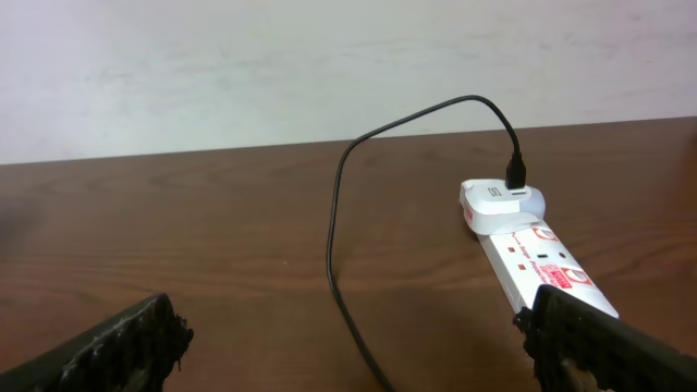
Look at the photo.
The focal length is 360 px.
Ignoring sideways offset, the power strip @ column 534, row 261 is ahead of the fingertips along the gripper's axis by 17.8 cm.
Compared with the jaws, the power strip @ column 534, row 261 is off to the right.
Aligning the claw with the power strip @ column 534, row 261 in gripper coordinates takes 16.0 cm right and 10.6 cm down.
